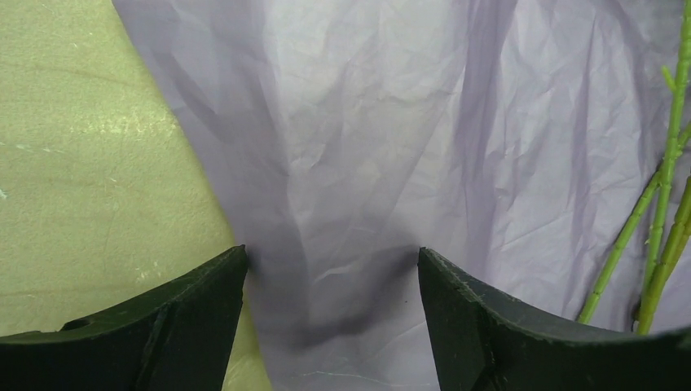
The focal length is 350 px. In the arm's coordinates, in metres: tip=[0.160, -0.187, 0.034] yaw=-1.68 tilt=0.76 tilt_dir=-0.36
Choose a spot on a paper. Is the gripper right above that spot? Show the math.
Paper: at (471, 118)
Going straight down, the gripper lands at: (329, 251)
Gap right in the picture ≈ 0.074 m
Gap up in the picture ≈ 0.061 m
Picture right, in the arm's axes = (cos(yaw), sin(yaw)) = (cos(-1.68), sin(-1.68)) = (-0.109, -0.994)
Picture up, in the arm's axes = (-sin(yaw), cos(yaw)) = (0.994, -0.109)
Move = gap right * picture right + gap up * picture up = 0.074 * (-0.109, -0.994) + 0.061 * (0.994, -0.109) = (0.053, -0.080) m
Target = tip + move = (0.160, -0.187) + (0.053, -0.080) = (0.213, -0.267) m
Length of the move = sqrt(0.053^2 + (-0.080)^2) = 0.096 m
Lined up (within 0.02 m)? 0.096 >= 0.02, so no
